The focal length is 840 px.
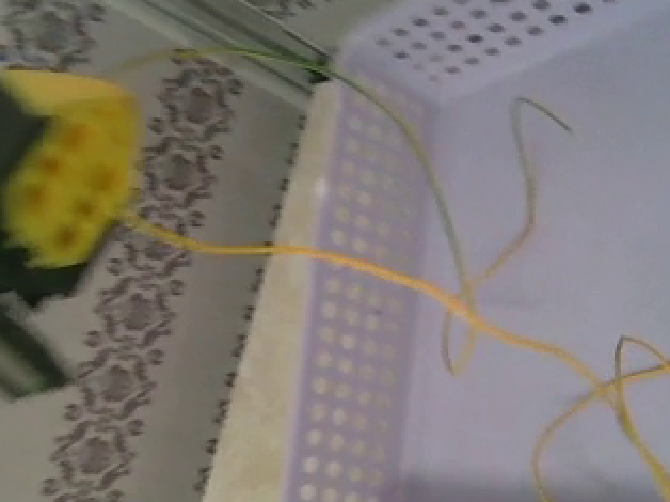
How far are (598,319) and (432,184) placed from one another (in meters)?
0.157

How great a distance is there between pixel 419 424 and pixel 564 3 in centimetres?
24.1

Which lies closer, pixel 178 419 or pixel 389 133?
pixel 389 133

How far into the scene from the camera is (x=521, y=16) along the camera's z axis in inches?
19.12

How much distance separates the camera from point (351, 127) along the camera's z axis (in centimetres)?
51.6

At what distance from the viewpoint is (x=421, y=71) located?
54.2 cm

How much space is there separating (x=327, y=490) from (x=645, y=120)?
250 millimetres

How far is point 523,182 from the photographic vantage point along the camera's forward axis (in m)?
0.490

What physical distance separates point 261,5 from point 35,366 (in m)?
0.479

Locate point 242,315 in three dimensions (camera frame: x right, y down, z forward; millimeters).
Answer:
(-81, 56, 727)

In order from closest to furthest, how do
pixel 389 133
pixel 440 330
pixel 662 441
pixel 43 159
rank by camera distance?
1. pixel 43 159
2. pixel 662 441
3. pixel 440 330
4. pixel 389 133

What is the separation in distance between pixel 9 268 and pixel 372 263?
0.286m

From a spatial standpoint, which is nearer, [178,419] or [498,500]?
[498,500]

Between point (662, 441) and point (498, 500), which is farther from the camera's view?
point (498, 500)

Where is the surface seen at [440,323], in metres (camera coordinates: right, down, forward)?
(0.061, 0.043, 0.500)

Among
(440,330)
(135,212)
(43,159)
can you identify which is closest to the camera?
(43,159)

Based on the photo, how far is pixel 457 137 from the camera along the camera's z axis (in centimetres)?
54.3

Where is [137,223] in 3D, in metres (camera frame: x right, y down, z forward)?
(-0.158, -0.022, 0.663)

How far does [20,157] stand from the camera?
241 millimetres

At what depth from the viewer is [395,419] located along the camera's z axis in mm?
488

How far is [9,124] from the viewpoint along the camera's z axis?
24.6 centimetres

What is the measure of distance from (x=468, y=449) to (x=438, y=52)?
0.235 metres

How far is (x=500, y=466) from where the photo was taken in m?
0.436
